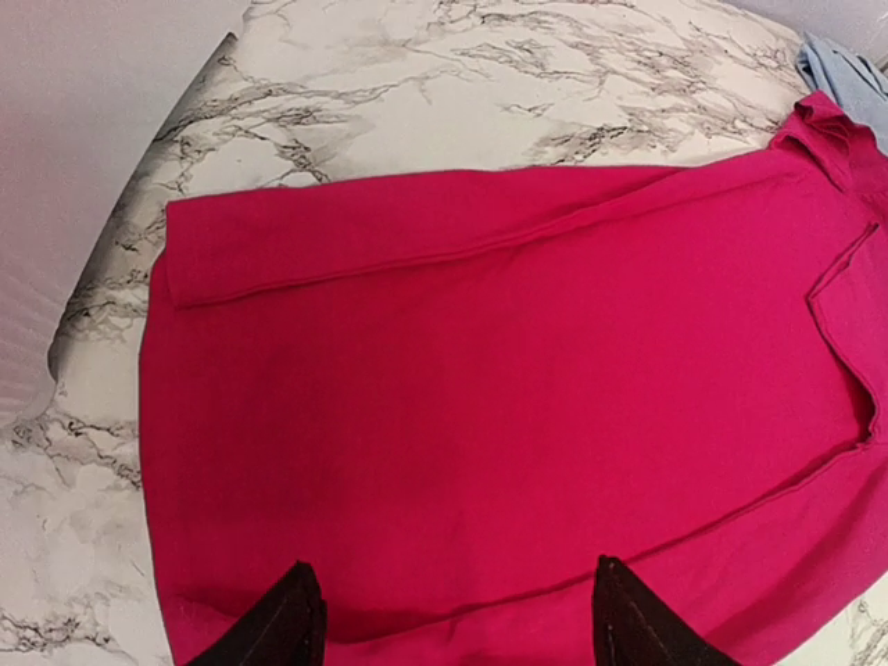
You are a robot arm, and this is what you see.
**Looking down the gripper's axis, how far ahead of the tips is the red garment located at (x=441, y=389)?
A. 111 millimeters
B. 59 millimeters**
A.

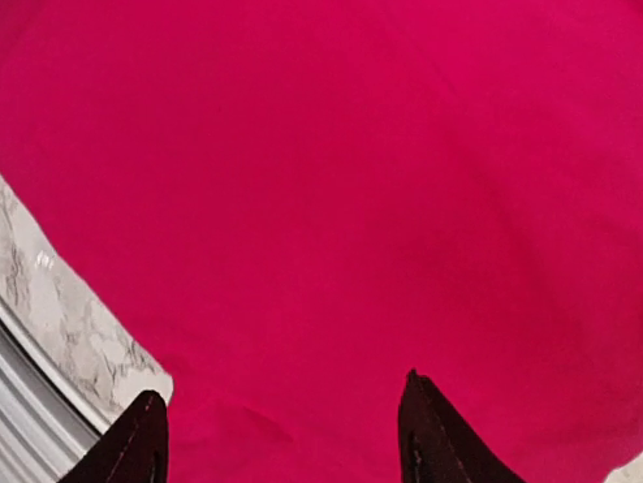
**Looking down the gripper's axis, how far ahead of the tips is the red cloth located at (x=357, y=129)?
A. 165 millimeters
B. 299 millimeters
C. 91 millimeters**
A.

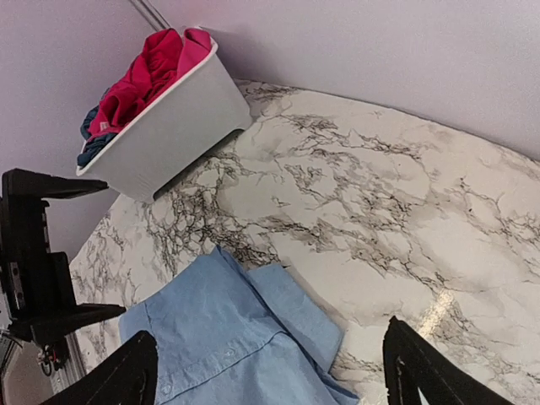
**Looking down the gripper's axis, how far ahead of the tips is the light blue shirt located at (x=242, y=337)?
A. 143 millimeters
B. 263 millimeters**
A.

